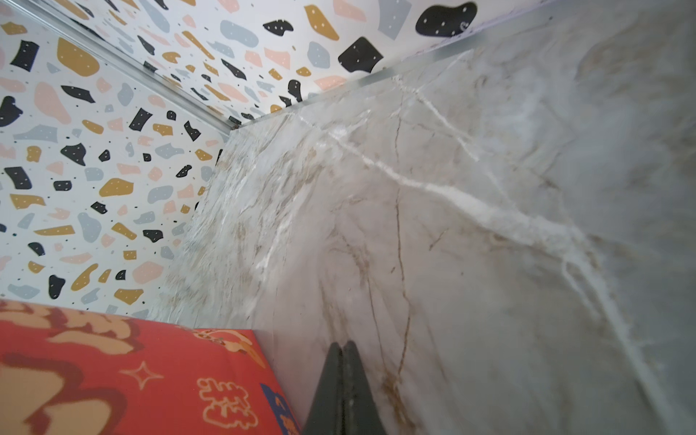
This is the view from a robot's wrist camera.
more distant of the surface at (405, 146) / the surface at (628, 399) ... surface at (405, 146)
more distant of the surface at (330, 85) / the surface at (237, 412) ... surface at (330, 85)
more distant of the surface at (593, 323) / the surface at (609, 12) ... surface at (609, 12)
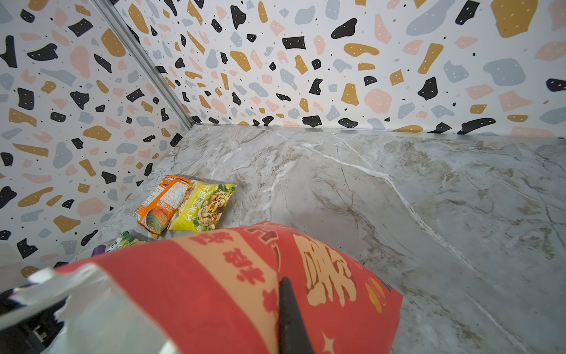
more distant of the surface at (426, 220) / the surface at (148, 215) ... surface at (148, 215)
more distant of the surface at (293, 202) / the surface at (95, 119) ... surface at (95, 119)
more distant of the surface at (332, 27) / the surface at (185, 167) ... surface at (185, 167)
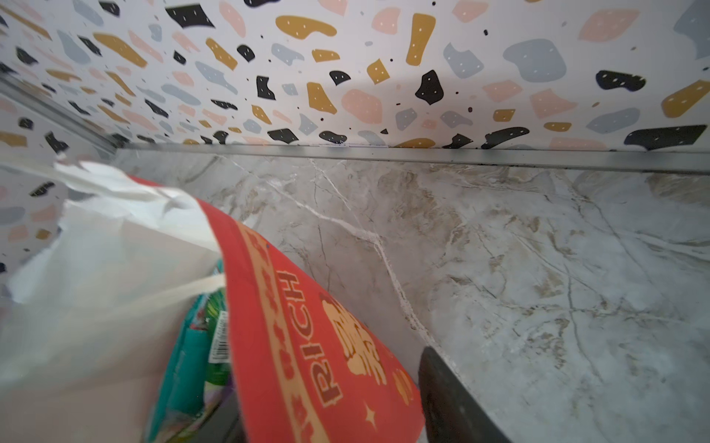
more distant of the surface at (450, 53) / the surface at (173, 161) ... surface at (173, 161)
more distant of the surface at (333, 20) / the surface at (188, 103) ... surface at (188, 103)
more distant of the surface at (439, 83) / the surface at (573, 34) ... surface at (439, 83)
